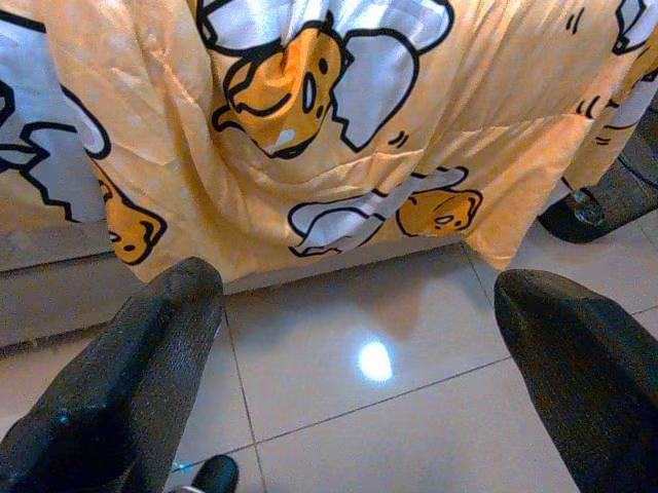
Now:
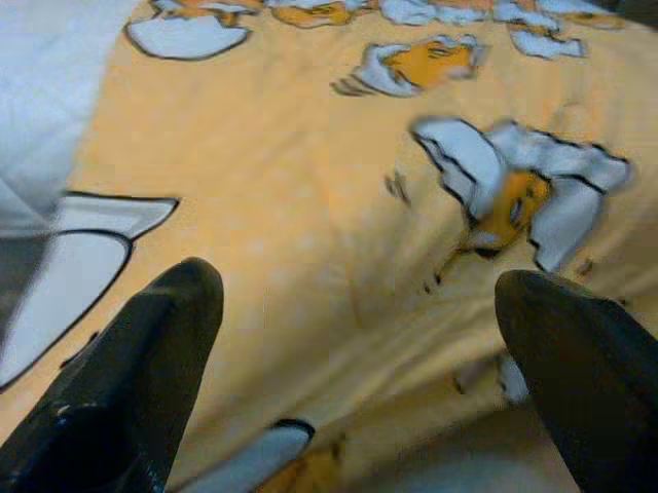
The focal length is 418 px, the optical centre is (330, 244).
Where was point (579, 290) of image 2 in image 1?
on the gripper
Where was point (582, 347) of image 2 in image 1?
on the gripper
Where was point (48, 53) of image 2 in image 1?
out of view
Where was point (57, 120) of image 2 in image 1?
out of view
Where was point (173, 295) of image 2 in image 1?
on the gripper
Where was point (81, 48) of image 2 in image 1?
out of view
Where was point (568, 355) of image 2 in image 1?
on the gripper
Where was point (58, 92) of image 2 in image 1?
out of view
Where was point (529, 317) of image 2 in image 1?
on the gripper
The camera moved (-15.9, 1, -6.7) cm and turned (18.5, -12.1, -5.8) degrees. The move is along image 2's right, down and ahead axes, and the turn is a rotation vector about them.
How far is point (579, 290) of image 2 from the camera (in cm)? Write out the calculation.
Same point in image 1: it moves with the camera, so can't triangulate
Depth ≈ 8.7 cm
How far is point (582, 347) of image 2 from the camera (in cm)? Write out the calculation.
Same point in image 1: it moves with the camera, so can't triangulate
Depth ≈ 7.2 cm
